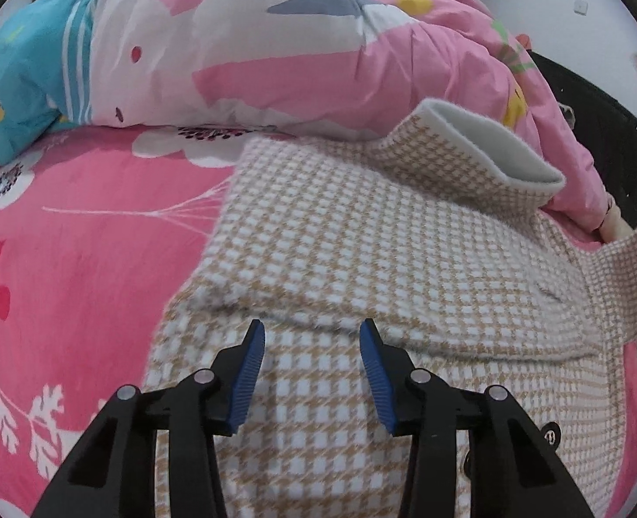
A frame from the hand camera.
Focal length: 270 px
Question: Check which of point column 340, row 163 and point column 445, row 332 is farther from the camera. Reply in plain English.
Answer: The farther one is point column 340, row 163.

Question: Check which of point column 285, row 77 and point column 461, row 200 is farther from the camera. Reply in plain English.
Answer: The farther one is point column 461, row 200.

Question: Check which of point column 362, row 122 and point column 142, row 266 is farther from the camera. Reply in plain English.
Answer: The farther one is point column 362, row 122.

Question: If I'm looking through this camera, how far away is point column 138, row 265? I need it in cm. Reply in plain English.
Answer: 16.8 cm, roughly.

